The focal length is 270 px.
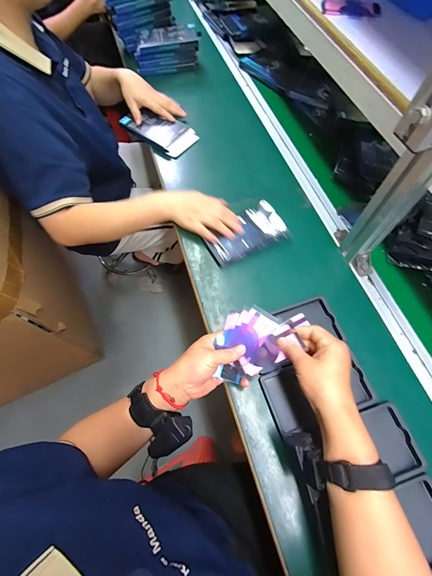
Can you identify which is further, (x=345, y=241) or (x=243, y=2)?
(x=243, y=2)

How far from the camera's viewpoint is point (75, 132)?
0.541 metres

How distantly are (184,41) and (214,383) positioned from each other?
2.881 feet

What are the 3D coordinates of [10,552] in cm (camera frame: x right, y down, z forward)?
(-12.6, 16.3, 16.4)

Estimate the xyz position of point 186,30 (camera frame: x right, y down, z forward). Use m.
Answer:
(-0.080, -0.708, 0.734)

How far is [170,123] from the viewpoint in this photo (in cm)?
66.5

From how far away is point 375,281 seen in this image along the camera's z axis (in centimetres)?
50.1

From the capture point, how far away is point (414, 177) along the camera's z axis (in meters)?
0.337

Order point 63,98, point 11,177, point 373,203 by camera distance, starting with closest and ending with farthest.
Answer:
point 373,203 < point 11,177 < point 63,98

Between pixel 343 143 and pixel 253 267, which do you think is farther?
pixel 343 143

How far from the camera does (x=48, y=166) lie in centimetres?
49.6

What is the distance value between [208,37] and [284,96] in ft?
1.143

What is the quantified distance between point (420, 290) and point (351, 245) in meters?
0.152

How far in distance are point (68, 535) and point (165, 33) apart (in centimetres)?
100.7

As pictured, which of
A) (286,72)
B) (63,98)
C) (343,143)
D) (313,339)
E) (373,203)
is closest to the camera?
(313,339)

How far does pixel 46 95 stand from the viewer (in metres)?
0.498

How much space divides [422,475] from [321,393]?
0.221 meters

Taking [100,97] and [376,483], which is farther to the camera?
[100,97]

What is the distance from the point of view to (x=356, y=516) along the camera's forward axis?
26.8 cm

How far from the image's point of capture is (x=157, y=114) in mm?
672

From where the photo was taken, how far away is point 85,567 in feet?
0.558

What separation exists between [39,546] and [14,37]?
0.689 meters

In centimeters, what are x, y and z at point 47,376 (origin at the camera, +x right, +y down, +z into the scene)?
(-67.2, 35.2, 106.4)
